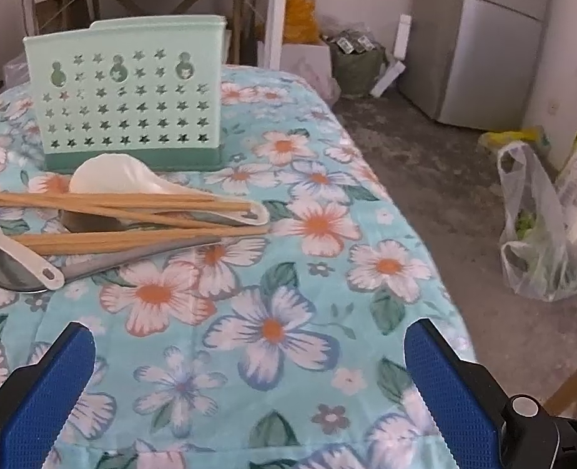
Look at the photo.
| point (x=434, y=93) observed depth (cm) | 186 |
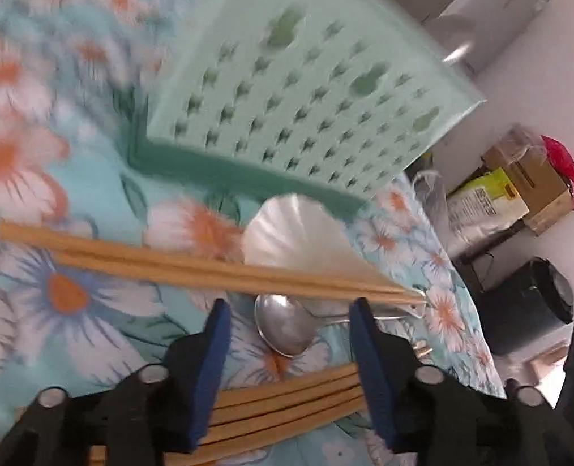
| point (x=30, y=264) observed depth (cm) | 10 |
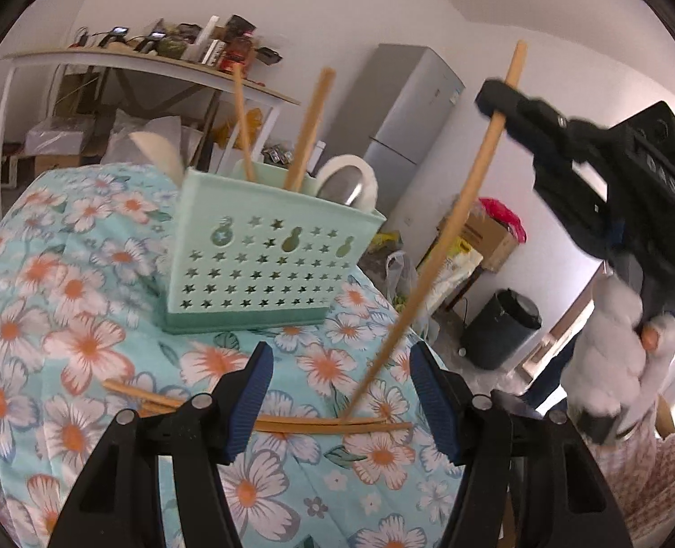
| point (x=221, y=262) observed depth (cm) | 19 |
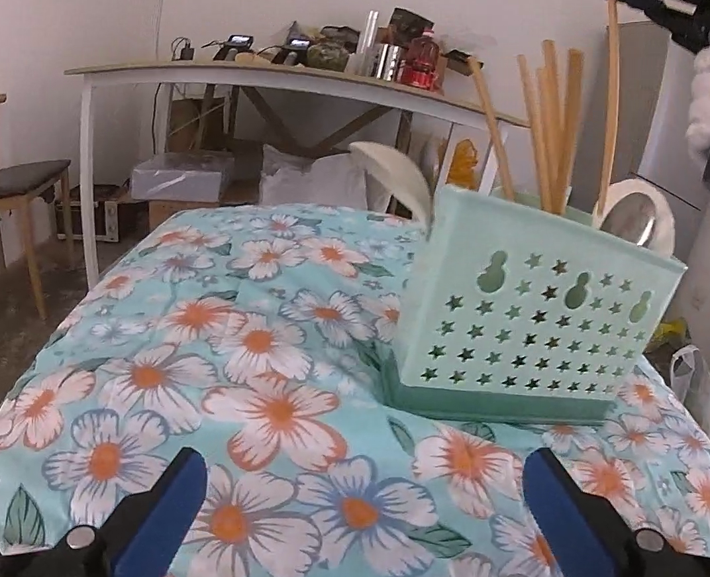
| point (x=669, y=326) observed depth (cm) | 156 |
